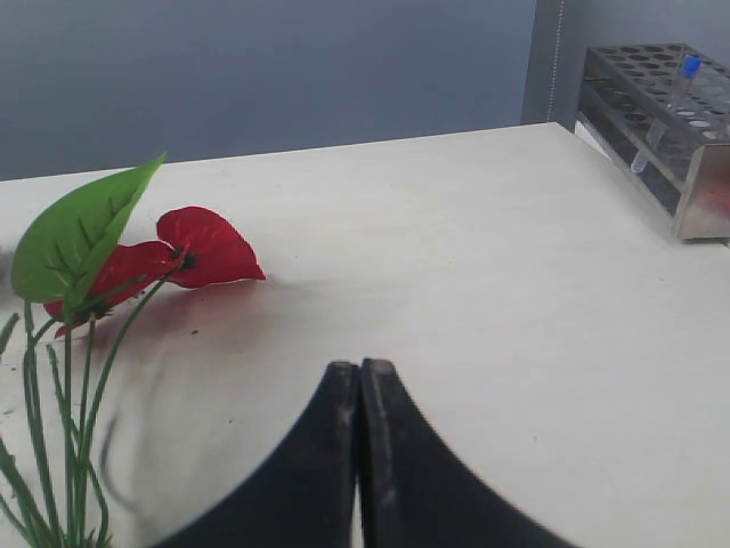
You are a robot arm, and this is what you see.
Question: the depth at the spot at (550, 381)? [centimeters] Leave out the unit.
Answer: 36.1

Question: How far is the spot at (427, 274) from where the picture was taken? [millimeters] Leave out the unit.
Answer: 466

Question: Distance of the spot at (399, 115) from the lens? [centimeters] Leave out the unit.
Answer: 102.8

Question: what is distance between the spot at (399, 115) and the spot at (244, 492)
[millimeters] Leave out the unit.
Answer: 1000

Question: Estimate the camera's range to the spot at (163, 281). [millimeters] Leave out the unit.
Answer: 429

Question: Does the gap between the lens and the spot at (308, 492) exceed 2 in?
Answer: Yes.

